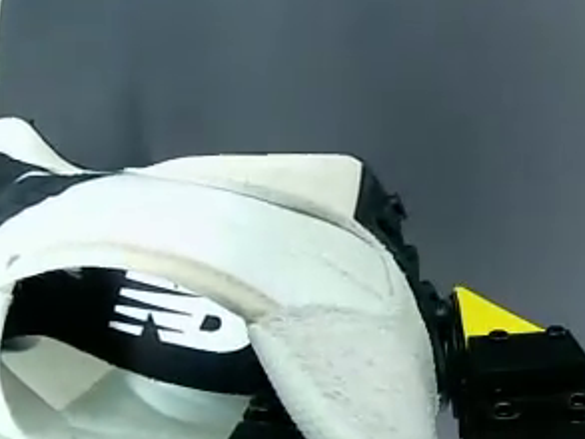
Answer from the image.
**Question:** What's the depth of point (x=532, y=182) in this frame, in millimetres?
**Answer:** 412 mm

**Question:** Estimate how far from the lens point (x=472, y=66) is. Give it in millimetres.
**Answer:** 402 mm

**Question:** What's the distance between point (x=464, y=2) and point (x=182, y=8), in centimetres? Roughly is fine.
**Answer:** 33 cm

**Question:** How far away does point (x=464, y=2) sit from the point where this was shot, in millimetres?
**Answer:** 391 mm

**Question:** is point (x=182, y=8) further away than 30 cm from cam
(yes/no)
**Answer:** yes

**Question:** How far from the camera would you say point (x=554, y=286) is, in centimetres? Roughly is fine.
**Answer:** 43 cm

